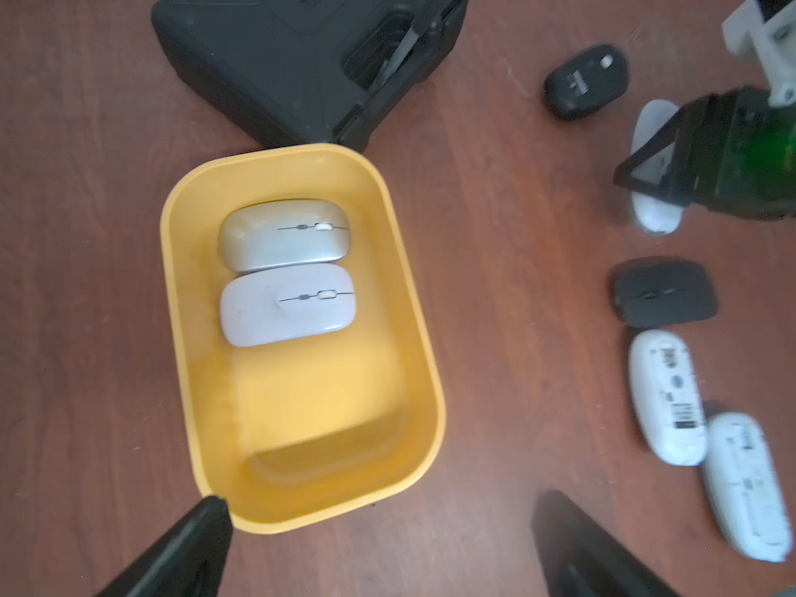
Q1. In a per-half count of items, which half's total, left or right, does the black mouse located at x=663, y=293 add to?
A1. Right.

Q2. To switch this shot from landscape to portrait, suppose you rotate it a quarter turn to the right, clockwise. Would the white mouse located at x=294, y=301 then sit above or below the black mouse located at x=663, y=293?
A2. Above.

